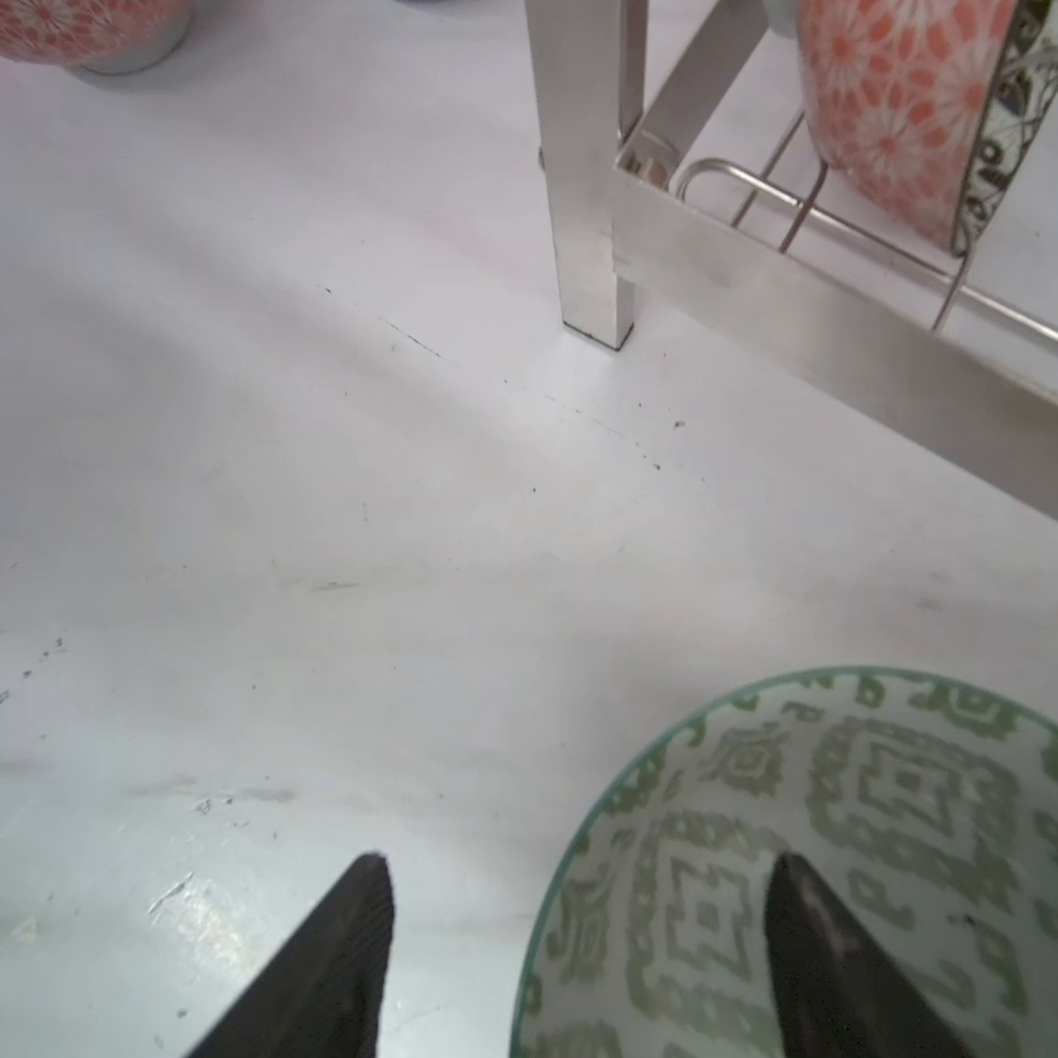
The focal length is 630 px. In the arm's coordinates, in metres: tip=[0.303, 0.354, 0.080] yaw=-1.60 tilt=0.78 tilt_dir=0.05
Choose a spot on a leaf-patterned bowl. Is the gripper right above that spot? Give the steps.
Leaf-patterned bowl: pixel (1036, 891)
Going straight down, the gripper lands at: (570, 877)
Error right in the image ≈ 0.090 m
Error up in the image ≈ -0.006 m
Image right, in the arm's axes = (cos(yaw), sin(yaw)) = (cos(-1.60), sin(-1.60)) = (-0.029, -1.000)
Image up, in the arm's axes = (-sin(yaw), cos(yaw)) = (1.000, -0.029)
Move = error right * image right + error up * image up = 0.090 * (-0.029, -1.000) + (-0.006) * (1.000, -0.029) = (-0.009, -0.090) m
New position = tip + move = (0.303, 0.354) + (-0.009, -0.090) = (0.294, 0.264) m
Distance to move = sqrt((-0.009)^2 + (-0.090)^2) = 0.090 m
Lined up (within 0.02 m)? 0.090 >= 0.02, so no
